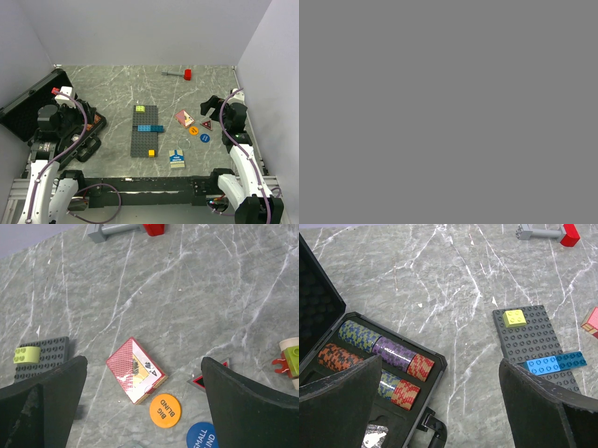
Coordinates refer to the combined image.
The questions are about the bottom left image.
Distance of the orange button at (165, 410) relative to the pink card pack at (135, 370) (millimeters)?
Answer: 75mm
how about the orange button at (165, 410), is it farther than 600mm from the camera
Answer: No
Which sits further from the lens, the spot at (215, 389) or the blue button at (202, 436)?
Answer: The blue button at (202, 436)
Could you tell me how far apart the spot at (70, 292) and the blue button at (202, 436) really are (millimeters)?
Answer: 395mm
